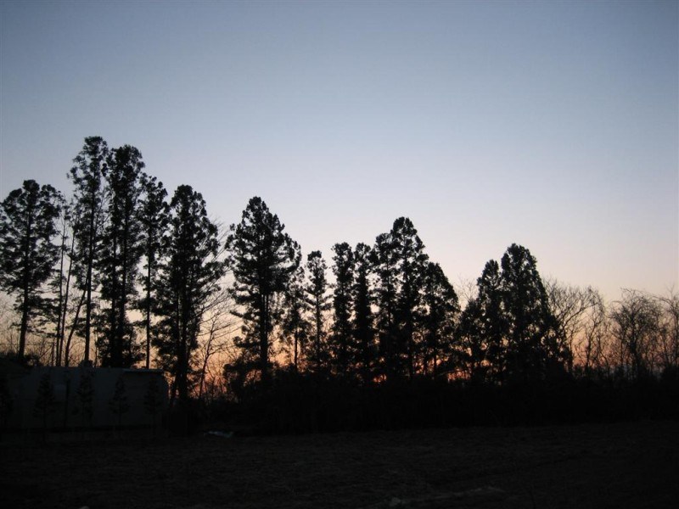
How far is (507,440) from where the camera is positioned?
17000 mm

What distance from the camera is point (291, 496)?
882cm

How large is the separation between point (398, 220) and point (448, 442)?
65.2 ft

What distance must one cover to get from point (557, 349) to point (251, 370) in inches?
837

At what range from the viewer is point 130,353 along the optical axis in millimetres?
28609

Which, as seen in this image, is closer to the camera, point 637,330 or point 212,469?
point 212,469

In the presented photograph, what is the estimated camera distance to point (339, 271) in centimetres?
3609

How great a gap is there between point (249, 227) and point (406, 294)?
11101 mm

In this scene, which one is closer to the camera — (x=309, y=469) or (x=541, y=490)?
(x=541, y=490)

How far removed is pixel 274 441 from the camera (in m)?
19.5

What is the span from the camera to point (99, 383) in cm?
2233

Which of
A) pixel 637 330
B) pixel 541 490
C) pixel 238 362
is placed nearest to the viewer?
pixel 541 490

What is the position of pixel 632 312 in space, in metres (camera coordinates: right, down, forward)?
(22.09, 4.38, 38.62)

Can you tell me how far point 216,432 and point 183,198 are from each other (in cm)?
1320

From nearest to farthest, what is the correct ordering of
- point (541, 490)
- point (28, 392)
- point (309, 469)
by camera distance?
point (541, 490) < point (309, 469) < point (28, 392)

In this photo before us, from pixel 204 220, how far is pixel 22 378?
39.5 feet

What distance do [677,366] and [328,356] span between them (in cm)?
2005

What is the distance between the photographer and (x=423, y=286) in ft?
112

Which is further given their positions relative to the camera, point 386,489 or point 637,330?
point 637,330

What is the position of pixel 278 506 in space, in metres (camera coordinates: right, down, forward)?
(-0.96, 3.99, 8.13)

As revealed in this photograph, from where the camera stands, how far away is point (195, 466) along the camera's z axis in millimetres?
12367

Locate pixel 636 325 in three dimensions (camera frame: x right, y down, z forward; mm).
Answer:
(24276, 5800, 41969)

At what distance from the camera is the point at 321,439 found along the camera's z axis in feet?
64.6
